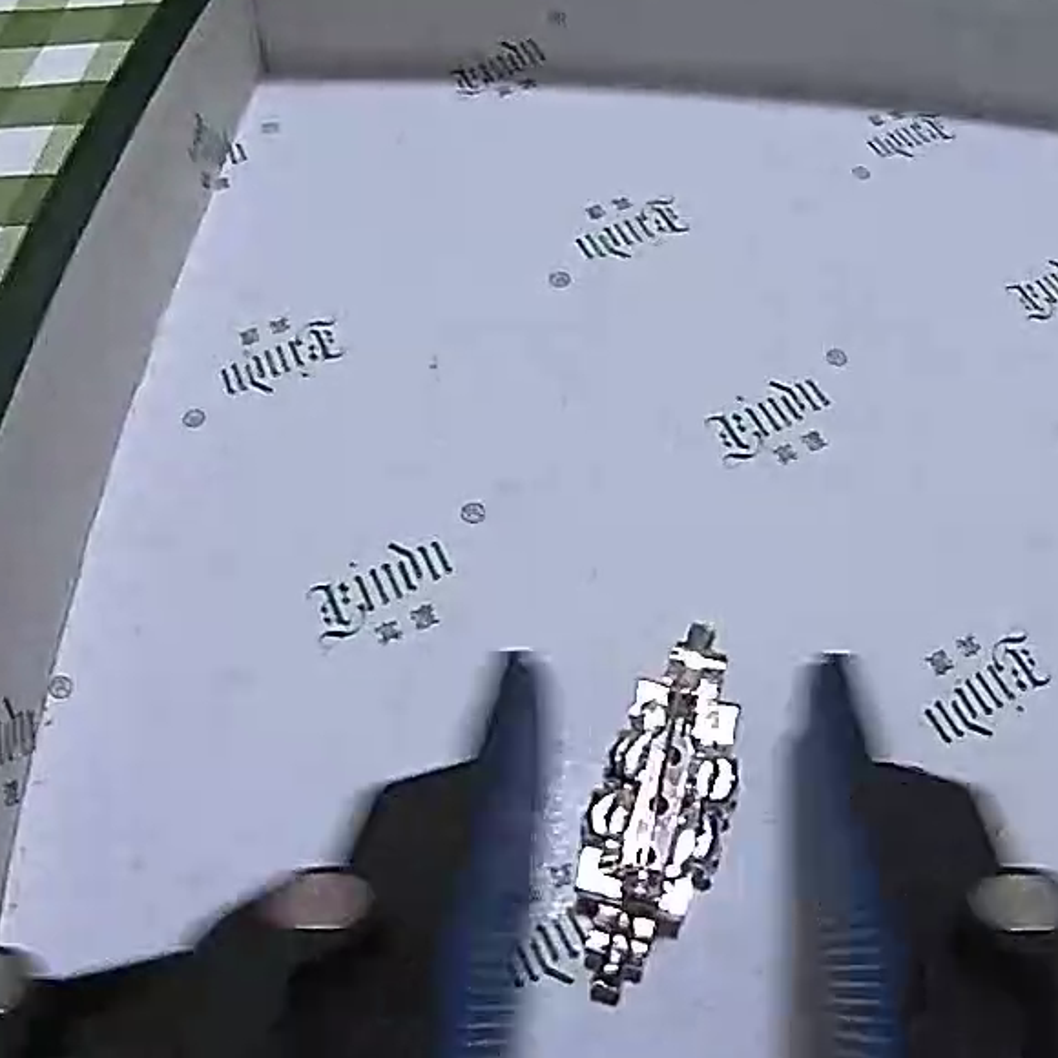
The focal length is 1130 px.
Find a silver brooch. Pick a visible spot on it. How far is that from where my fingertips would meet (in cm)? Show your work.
Where the fingertips would meet: pixel (675, 706), depth: about 13.1 cm
Silver brooch: pixel (659, 812), depth: about 12.5 cm
Forward = object depth - fingertip depth = 12.5 - 13.1 = -0.6 cm
Right of the fingertips: about -0.2 cm
Down from the fingertips: about 1.1 cm
Total distance = sqrt(forward^2 + right^2 + down^2) = sqrt((-0.6)^2 + (-0.2)^2 + 1.1^2) = 1.3 cm
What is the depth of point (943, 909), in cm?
7.8
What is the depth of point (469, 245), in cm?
17.7
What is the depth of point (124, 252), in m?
0.149
